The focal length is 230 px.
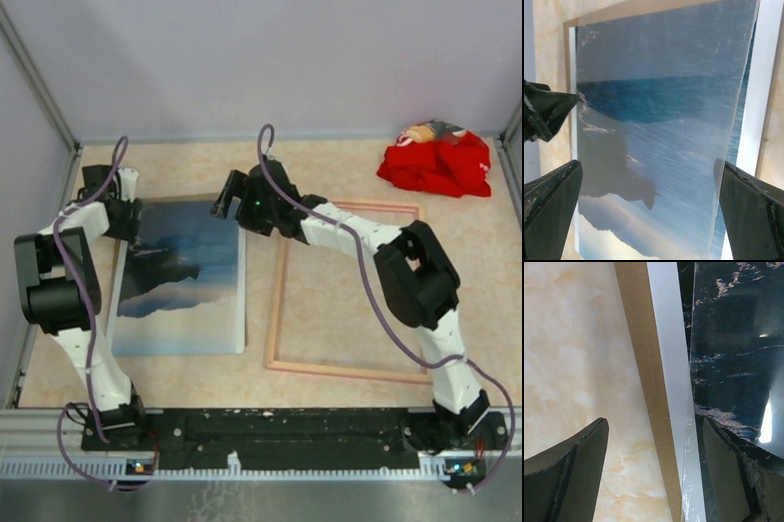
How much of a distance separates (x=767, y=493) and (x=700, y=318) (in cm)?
10.1

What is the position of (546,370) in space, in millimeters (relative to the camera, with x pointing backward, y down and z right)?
(-178, -16, -82)

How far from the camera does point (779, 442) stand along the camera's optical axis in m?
0.144

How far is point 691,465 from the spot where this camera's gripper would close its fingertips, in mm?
46

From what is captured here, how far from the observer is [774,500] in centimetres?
5.9

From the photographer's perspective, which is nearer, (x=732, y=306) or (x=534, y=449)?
(x=732, y=306)

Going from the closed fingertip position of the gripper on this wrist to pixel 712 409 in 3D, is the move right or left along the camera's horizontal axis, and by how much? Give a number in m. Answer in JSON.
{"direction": "right", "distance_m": 0.037}

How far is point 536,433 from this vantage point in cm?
20.1

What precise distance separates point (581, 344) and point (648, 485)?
118 mm

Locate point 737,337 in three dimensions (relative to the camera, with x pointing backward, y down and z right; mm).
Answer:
(-133, -31, 48)

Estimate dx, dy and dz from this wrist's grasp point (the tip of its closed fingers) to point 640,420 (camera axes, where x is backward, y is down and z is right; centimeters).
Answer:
(-1.9, 0.1, -1.1)

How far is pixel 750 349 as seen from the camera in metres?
0.133

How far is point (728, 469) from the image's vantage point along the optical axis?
0.321 ft

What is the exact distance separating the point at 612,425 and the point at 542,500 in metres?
0.112

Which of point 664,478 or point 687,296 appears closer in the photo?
point 687,296

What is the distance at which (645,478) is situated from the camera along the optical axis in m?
0.183

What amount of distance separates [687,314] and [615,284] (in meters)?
0.049

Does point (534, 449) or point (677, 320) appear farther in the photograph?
point (534, 449)

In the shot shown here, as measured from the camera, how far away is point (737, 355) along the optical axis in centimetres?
13.6

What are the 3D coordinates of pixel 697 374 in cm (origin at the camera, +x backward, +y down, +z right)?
(-14.6, -1.1, 2.7)

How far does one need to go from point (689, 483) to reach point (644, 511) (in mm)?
51

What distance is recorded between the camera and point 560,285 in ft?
0.508

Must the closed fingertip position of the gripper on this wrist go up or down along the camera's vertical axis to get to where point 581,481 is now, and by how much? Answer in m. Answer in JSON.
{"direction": "down", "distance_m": 0.018}

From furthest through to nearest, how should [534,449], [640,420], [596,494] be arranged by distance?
1. [534,449]
2. [640,420]
3. [596,494]

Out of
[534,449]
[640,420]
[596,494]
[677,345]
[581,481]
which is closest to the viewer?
[581,481]

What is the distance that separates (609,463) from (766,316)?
5.99 inches

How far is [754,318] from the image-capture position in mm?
128
